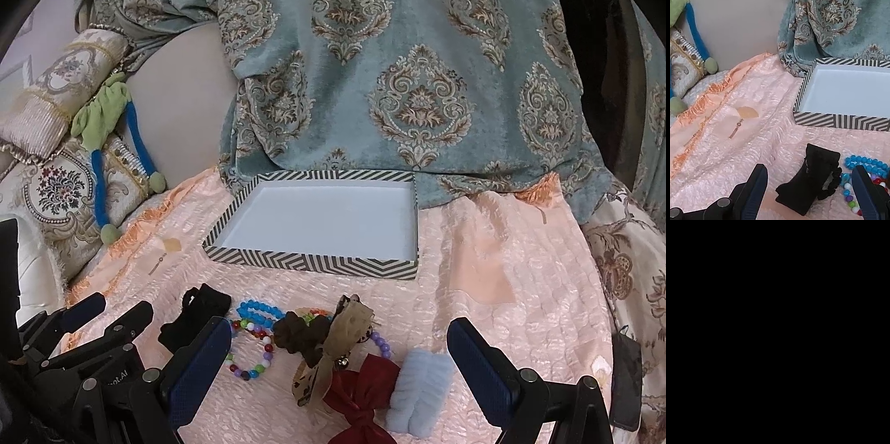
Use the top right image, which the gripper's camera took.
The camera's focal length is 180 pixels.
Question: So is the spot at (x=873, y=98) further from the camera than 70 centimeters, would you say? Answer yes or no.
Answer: no

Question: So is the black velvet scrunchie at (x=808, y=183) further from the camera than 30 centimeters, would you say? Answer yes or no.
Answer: no

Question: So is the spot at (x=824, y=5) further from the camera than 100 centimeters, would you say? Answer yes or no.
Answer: no

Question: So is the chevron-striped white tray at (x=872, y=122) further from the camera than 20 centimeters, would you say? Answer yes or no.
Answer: yes

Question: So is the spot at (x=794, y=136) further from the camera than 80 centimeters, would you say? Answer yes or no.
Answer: no

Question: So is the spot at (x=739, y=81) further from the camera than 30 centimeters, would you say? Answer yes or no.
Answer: yes

